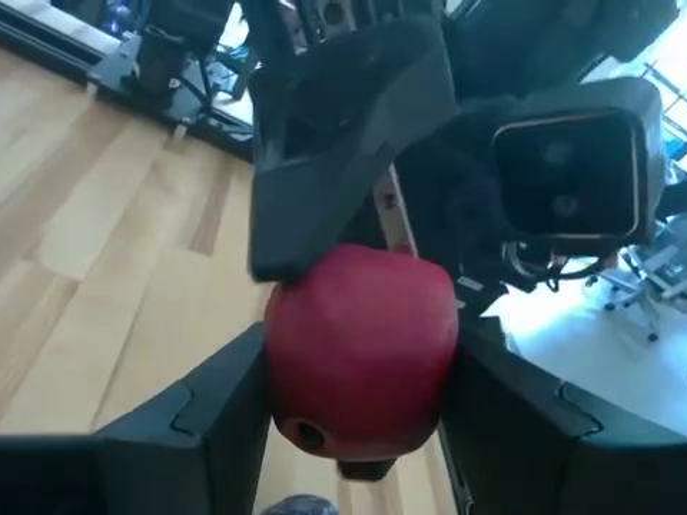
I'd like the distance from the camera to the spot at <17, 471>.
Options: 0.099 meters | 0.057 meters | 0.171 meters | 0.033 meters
0.033 meters

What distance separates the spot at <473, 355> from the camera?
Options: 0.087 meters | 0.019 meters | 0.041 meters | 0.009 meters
0.087 meters

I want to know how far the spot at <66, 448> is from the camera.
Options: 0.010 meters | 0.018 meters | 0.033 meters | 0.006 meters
0.033 meters

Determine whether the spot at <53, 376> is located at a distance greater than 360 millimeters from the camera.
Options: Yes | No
No

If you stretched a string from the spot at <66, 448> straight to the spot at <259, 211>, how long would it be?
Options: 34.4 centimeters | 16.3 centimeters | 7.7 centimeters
7.7 centimeters

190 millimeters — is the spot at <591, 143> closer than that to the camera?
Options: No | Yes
Yes

